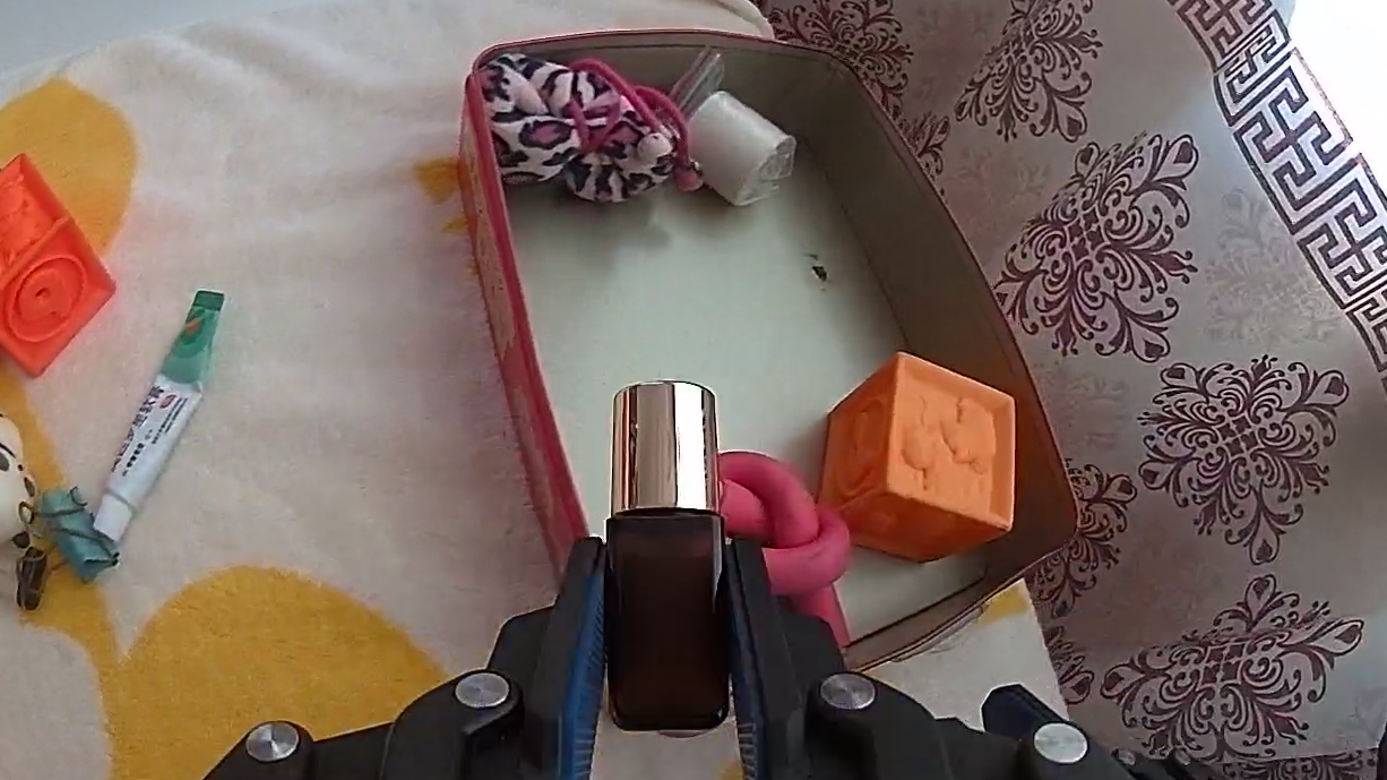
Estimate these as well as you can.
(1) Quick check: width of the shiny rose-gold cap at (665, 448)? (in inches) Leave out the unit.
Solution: 0.8
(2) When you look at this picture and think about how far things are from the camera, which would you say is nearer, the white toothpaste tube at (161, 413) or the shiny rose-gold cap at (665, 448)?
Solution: shiny rose-gold cap
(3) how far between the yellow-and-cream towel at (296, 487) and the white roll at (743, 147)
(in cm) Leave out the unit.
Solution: 21.7
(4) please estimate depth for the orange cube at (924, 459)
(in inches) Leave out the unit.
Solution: 8.5
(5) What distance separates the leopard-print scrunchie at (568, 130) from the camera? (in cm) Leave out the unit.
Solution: 24.3
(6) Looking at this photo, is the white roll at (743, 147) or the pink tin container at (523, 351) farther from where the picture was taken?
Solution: white roll
